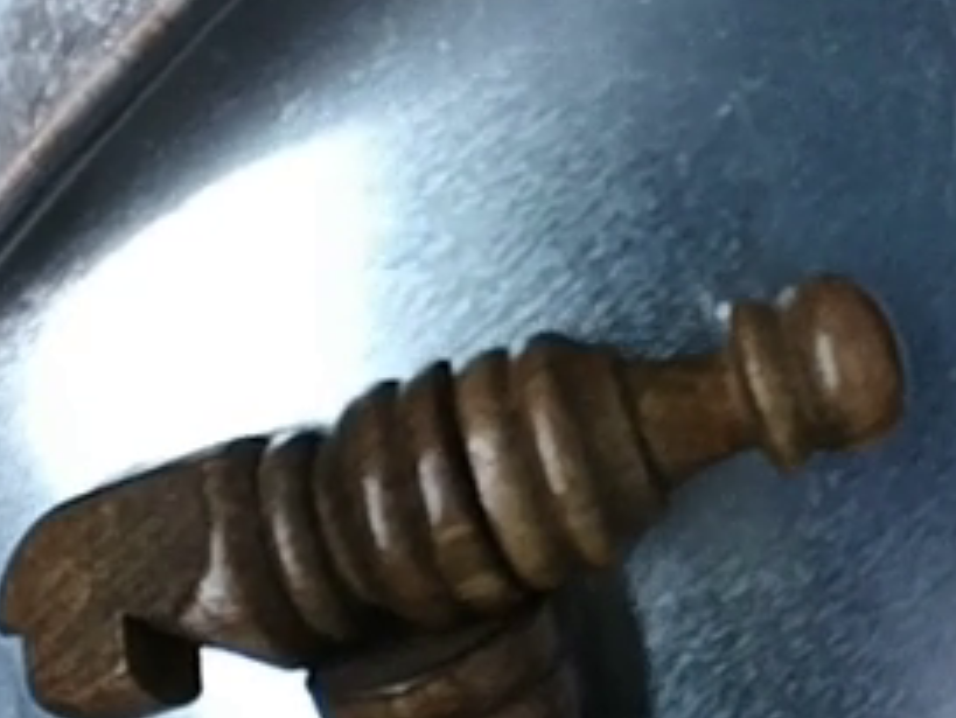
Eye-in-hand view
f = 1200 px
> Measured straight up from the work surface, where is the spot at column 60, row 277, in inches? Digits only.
0.0
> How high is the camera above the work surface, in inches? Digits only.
3.4
